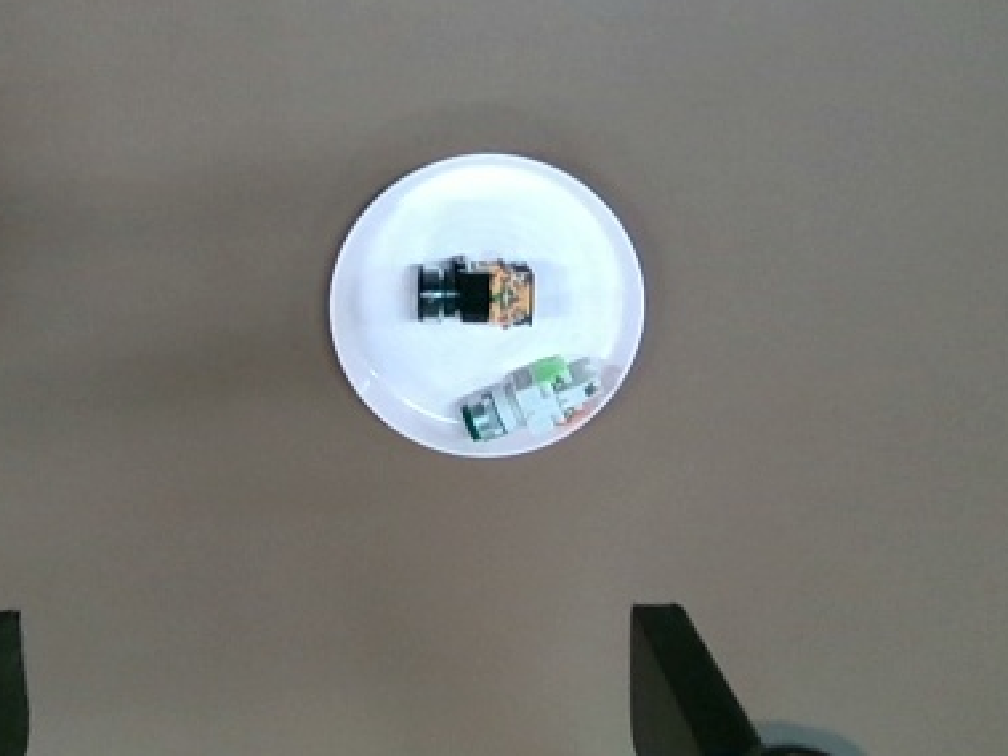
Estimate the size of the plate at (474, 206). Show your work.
True size ≈ 18.4 cm
Opposite edges: (331, 306), (642, 306)
Size in pixels = 642 − 331 = 311 px
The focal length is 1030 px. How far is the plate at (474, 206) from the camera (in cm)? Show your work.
Distance = focal length × true size ÷ size in pixels = 1030 × 18.4 ÷ 311 = 60.9 cm
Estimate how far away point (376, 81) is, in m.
0.594
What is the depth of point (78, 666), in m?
0.686
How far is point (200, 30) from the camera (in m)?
0.590
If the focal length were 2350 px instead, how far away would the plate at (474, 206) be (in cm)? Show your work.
Distance = focal length × true size ÷ size in pixels = 2350 × 18.4 ÷ 311 = 139.0 cm
